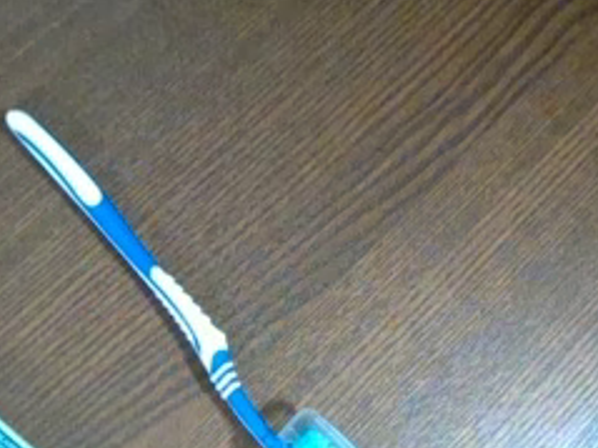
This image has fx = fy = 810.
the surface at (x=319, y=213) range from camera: 0.310 metres
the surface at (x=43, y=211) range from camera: 0.295 metres
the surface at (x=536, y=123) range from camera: 0.331 metres
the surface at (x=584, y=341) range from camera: 0.312 metres
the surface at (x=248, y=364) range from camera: 0.293 metres
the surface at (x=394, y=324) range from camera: 0.304 metres
